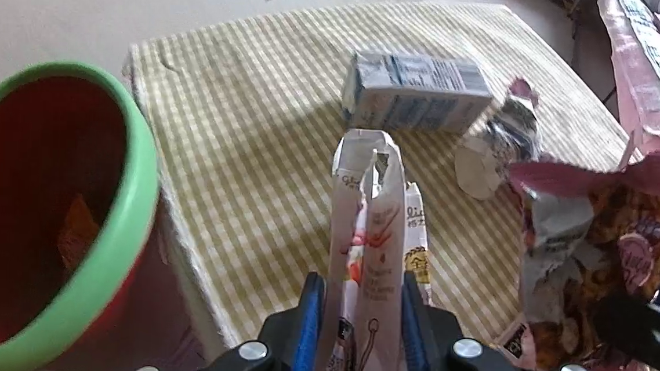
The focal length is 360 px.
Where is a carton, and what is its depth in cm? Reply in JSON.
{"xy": [414, 93], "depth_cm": 24.4}
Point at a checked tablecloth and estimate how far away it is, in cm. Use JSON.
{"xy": [272, 108], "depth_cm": 26.4}
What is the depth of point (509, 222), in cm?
26.4
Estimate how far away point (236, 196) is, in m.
0.220
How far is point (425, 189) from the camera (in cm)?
25.9
